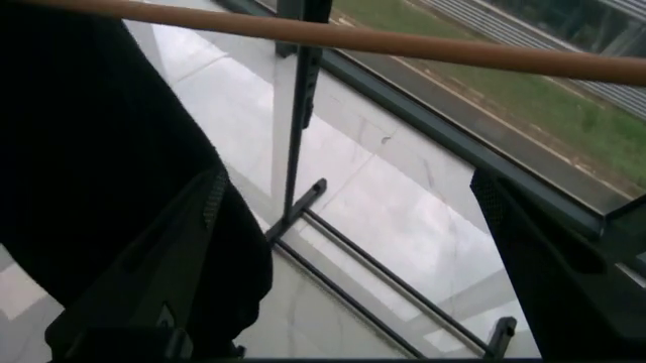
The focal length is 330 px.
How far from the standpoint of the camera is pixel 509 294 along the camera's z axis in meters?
1.167

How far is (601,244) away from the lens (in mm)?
1230

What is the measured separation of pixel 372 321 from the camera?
1020 mm

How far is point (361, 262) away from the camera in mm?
1133

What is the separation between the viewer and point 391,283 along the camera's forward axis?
3.637 ft

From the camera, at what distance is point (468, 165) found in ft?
4.857

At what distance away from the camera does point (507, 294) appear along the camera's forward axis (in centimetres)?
116.5

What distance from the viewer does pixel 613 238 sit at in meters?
1.196

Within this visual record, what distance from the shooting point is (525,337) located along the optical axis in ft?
3.492
